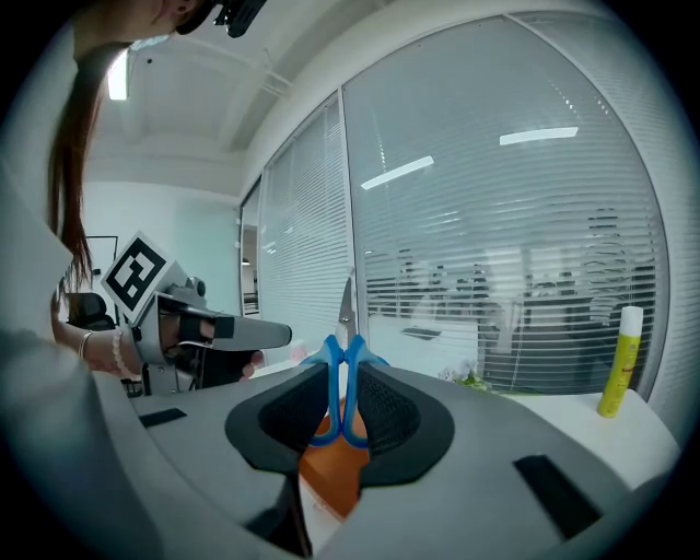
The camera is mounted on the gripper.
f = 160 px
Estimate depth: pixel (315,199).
Close to 81 centimetres.

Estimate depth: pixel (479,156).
Close to 34 centimetres.

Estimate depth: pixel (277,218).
Close to 111 centimetres.

